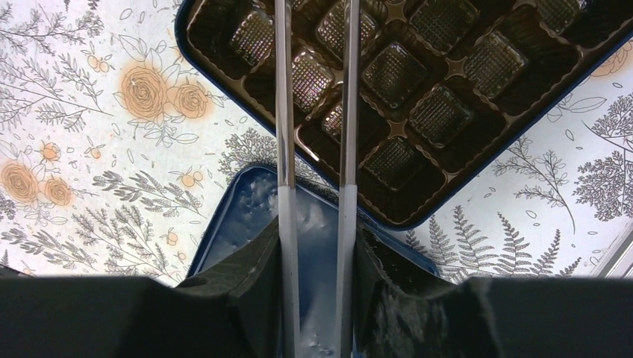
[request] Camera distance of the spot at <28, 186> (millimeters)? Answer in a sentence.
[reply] The distance between the lens and the spot at <28, 186> is 305 millimeters.
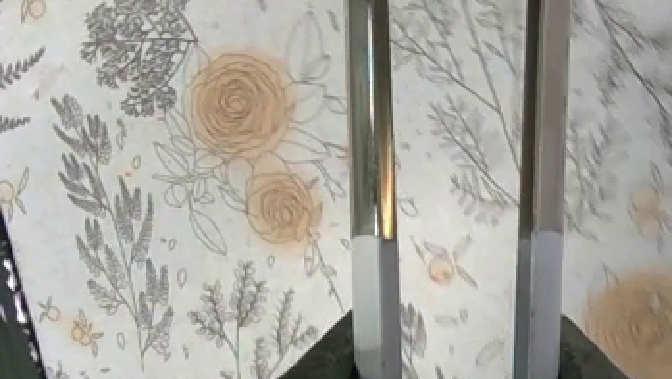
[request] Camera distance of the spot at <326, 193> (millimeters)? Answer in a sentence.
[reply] The distance between the lens and the spot at <326, 193> is 313 millimeters.
